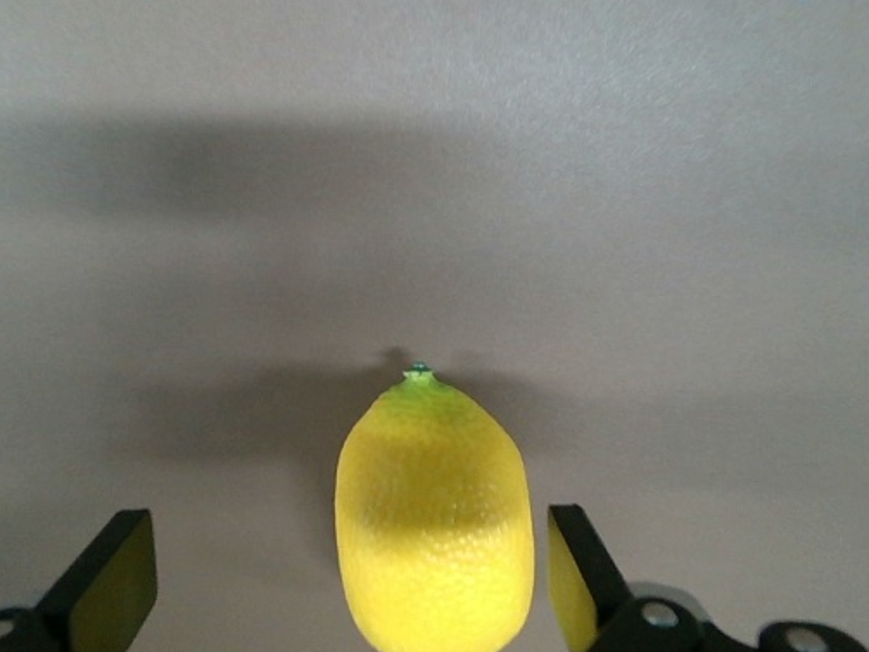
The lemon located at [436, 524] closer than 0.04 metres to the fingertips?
Yes.
